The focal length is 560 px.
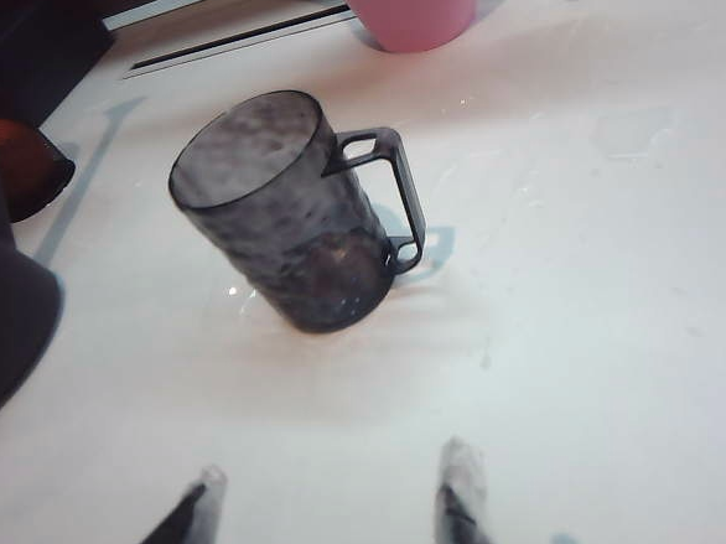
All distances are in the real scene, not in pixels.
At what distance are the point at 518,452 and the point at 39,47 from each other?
2.368ft

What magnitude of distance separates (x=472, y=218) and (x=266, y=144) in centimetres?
11.4

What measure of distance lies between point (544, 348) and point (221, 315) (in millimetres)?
189

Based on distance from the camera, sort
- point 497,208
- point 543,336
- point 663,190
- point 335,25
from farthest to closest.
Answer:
point 335,25, point 497,208, point 663,190, point 543,336

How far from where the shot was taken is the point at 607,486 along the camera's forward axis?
0.20 m

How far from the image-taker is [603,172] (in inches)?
11.22

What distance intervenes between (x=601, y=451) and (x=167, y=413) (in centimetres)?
21.6

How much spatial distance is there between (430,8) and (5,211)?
0.33 meters

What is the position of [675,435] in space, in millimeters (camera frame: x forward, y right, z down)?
(196, 110, 58)

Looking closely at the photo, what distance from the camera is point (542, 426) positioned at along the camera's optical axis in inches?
8.56

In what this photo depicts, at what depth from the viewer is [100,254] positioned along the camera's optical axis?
0.44m

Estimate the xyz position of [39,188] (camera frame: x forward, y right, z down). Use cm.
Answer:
(52.7, -29.6, -7.6)

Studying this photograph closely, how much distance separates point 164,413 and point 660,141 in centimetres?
29.4

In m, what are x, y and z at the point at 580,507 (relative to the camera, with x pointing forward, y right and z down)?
(0.195, 0.076, 0.082)

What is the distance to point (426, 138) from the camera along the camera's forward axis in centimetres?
36.4

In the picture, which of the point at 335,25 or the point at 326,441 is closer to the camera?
the point at 326,441

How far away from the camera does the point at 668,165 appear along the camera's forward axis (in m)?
0.27

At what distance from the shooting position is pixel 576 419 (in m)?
0.21

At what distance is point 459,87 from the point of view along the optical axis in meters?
0.39

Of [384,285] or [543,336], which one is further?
[384,285]

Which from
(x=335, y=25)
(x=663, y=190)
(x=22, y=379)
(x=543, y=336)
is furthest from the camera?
(x=335, y=25)

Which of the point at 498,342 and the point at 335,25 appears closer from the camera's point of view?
the point at 498,342

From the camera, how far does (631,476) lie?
0.19 metres
